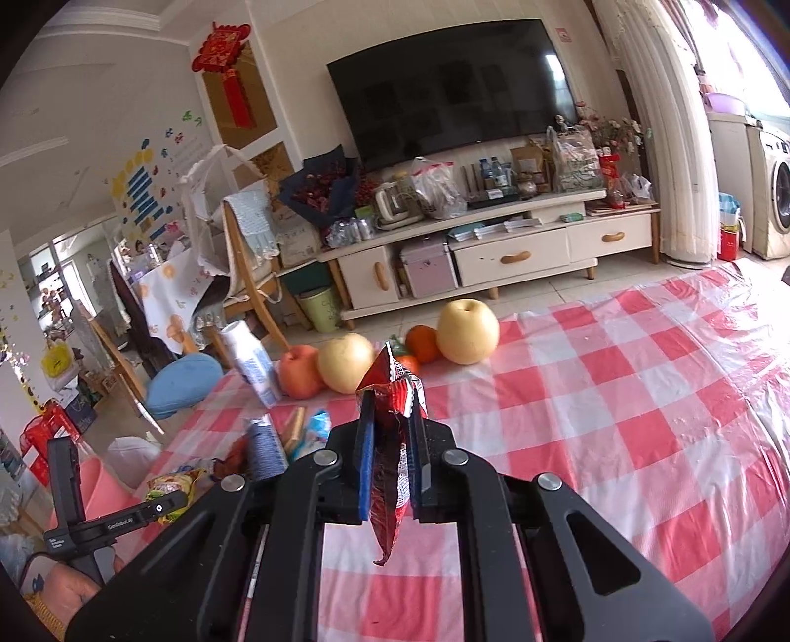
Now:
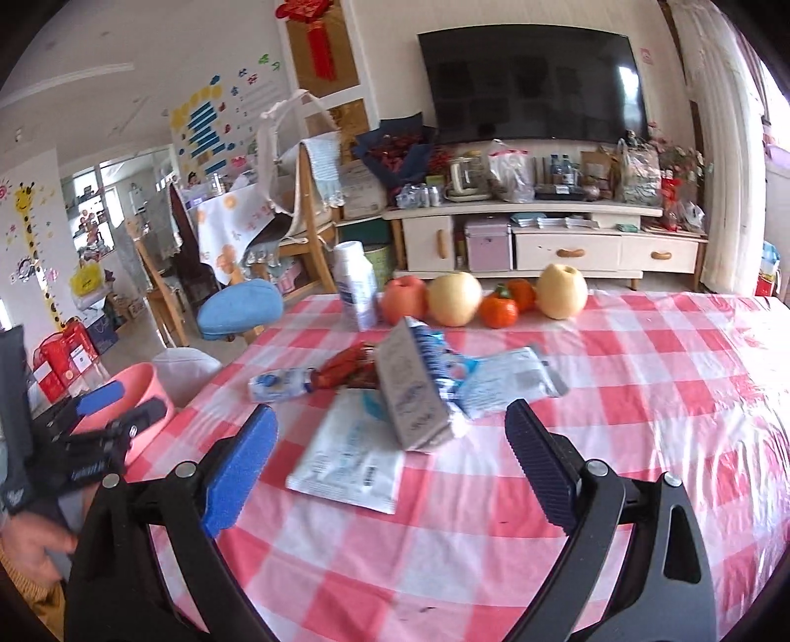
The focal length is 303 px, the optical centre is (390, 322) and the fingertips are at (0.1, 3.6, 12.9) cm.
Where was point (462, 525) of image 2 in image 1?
[334, 622]
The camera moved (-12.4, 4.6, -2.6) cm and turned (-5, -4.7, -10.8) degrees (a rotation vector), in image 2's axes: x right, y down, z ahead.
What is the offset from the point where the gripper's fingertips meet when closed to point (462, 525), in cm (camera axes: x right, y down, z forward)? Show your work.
Same point in image 1: (334, 622)
Lens distortion: too large to triangulate
Depth by eye ≈ 18.8 cm
Right of the camera ≈ 5.5 cm
Down from the camera ≈ 15.5 cm
From the fingertips = (right, down, depth) - fingertips = (5.5, 15.5, 18.8) - (0.1, 3.6, 12.9) = (5.4, 11.9, 5.9) cm
Would closing now pinch that exact spot? no
